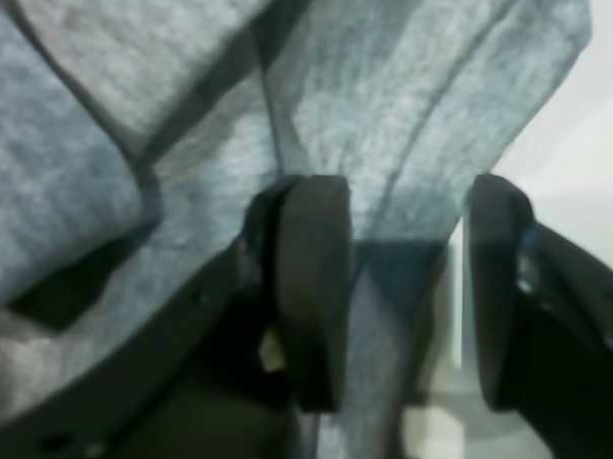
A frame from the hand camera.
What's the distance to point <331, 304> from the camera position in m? From the look of it, point <331, 304> is 0.090 metres from the camera.
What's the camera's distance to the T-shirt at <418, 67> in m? From the lens, the T-shirt at <418, 67> is about 0.107 metres away.
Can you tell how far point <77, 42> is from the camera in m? Point <77, 42> has a depth from the camera of 0.109 metres.
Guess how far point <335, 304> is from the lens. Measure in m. In this image, the depth of point <335, 304> is roughly 0.093 metres.
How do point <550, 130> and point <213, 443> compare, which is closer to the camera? Comparing point <550, 130> with point <213, 443>, the nearer to the camera is point <213, 443>.
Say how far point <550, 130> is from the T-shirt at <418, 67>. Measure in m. The distance of point <550, 130> from the T-shirt at <418, 67> is about 0.032 metres.
